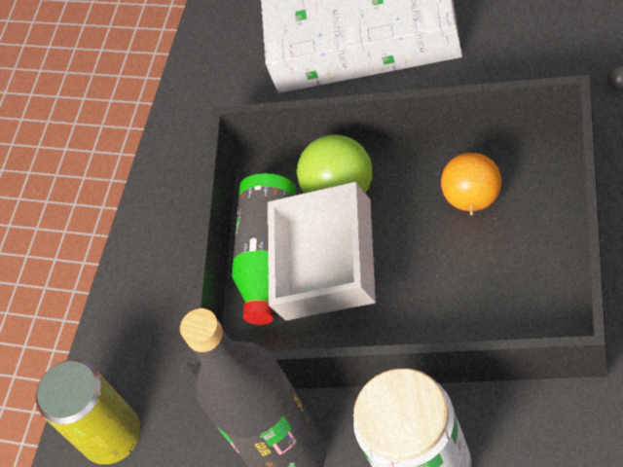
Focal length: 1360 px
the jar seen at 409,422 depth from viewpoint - 1.17 m
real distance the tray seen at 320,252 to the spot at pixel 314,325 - 0.08 m
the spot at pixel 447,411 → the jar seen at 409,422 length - 0.03 m
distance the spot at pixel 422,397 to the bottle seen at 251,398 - 0.15 m
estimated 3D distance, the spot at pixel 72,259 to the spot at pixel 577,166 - 1.26 m
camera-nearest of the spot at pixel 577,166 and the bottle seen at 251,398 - the bottle seen at 251,398
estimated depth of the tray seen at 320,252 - 1.37 m
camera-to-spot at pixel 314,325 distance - 1.39 m
